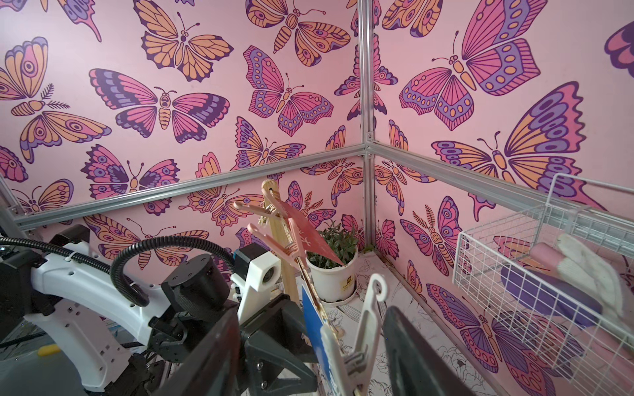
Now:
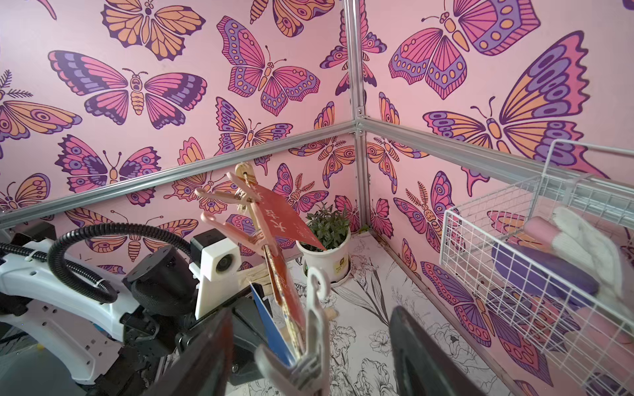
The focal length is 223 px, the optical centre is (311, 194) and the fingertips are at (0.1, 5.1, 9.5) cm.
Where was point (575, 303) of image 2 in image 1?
[581, 321]
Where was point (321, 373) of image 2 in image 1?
[366, 370]
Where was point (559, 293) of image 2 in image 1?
[567, 313]
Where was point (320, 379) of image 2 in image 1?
[363, 374]
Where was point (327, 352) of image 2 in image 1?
[373, 352]
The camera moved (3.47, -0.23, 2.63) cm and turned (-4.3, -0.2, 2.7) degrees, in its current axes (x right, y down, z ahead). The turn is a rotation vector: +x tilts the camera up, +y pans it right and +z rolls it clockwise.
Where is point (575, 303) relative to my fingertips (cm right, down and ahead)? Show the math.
In image 1: (581, 321)
Lens distortion: small, but non-square pixels can throw off triangulation
Depth by eye ≈ 20.4 cm
Right of the camera ≈ 24.2 cm
Down from the camera ≈ 9.3 cm
From the fingertips = (right, down, depth) - fingertips = (24.2, 9.3, 20.4) - (0.1, 5.1, 9.5) = (24.1, 4.2, 10.9) cm
Would the fingertips close on that exact spot? no
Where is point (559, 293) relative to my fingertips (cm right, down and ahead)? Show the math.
In image 1: (567, 313)
Lens distortion: small, but non-square pixels can throw off triangulation
Depth by eye ≈ 21.2 cm
Right of the camera ≈ 23.7 cm
Down from the camera ≈ 8.9 cm
From the fingertips = (right, down, depth) - fingertips = (23.7, 8.9, 21.2) - (0.1, 5.1, 9.5) = (23.6, 3.8, 11.7) cm
Would the fingertips close on that exact spot? no
